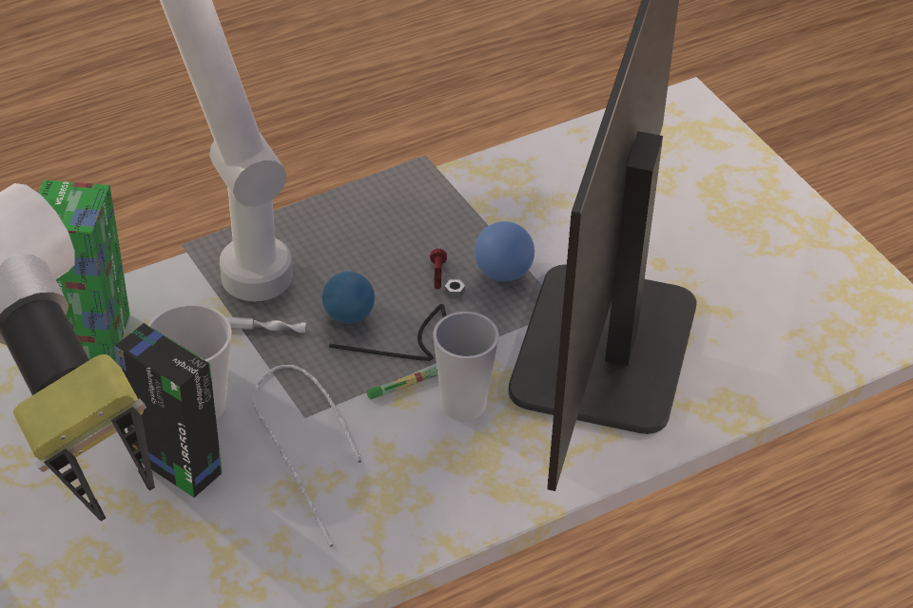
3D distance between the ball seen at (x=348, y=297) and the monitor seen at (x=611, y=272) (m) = 0.29
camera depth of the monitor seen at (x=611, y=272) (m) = 1.79
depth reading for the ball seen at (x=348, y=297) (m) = 1.90
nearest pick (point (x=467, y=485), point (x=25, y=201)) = point (x=25, y=201)
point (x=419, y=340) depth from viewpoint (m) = 1.92
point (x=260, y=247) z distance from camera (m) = 1.92
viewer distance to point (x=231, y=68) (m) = 1.75
